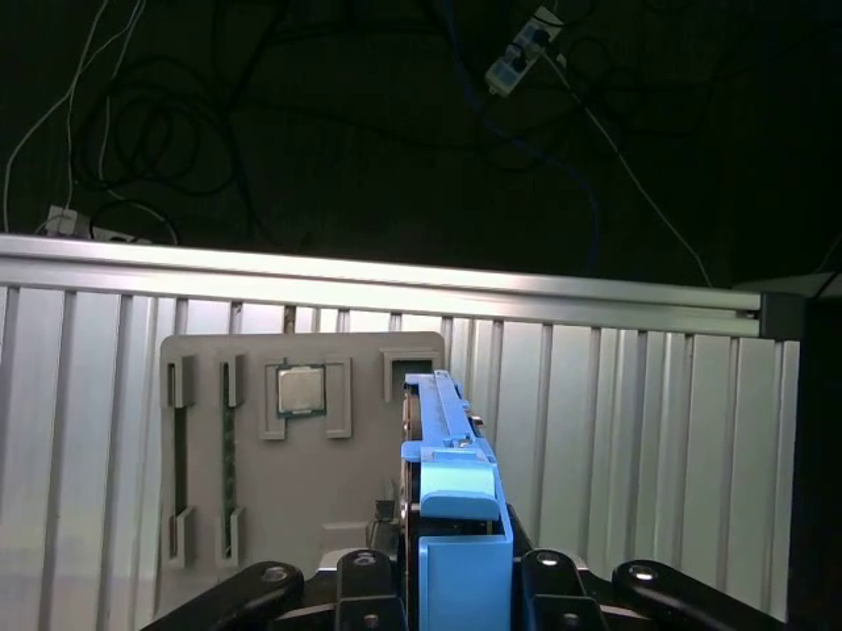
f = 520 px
Which is at less depth: the disk or the grey parts holder?
Answer: disk
I'm about to grab the processor chip. How wide is it in centimetres? Just the number.
Answer: 3.3
Find the distance between the processor chip and the camera. Give it in centimetres. Just the number.
Answer: 37.7
